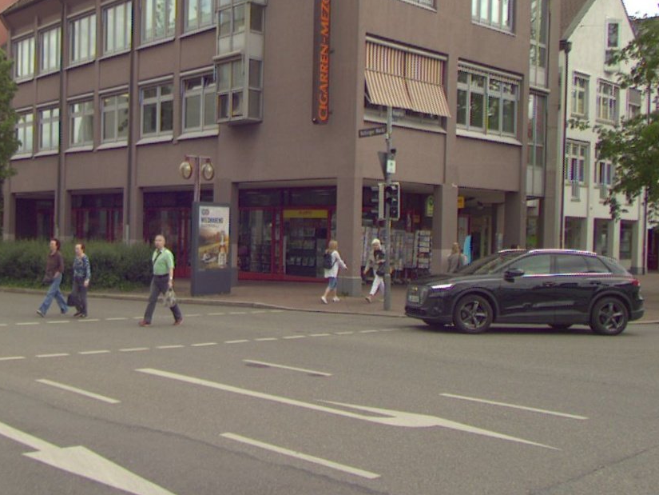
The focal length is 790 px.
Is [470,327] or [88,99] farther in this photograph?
[88,99]

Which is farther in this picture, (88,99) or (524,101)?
(88,99)

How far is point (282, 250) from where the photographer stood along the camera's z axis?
28.2 metres

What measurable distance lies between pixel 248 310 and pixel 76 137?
60.4 feet

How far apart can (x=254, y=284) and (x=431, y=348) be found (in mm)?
13889

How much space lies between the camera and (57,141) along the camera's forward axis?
1292 inches

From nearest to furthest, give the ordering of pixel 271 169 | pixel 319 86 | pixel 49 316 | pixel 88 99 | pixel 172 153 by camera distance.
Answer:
pixel 49 316, pixel 319 86, pixel 271 169, pixel 172 153, pixel 88 99

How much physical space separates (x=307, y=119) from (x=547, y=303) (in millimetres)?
10031

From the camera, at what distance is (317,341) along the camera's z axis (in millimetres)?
12889

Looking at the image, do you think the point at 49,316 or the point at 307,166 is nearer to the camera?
the point at 49,316

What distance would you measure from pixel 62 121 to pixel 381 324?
855 inches

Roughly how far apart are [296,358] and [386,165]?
33.2 feet

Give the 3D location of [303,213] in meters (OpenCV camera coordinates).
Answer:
(-0.95, -1.13, 27.66)

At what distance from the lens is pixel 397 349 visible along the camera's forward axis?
12.5 meters

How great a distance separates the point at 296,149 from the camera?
24.2 m

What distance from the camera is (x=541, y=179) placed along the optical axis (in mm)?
31873

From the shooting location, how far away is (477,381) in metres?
9.71

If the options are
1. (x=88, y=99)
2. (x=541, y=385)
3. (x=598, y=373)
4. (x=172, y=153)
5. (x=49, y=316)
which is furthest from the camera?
(x=88, y=99)

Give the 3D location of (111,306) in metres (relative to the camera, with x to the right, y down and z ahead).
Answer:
(-5.25, 1.39, 18.68)

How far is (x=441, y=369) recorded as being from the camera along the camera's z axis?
1051 cm

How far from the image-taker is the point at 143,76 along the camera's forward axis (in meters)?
29.4

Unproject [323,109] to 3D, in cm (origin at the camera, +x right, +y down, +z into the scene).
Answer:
(-21, -376, 2286)

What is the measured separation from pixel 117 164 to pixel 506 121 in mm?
14333
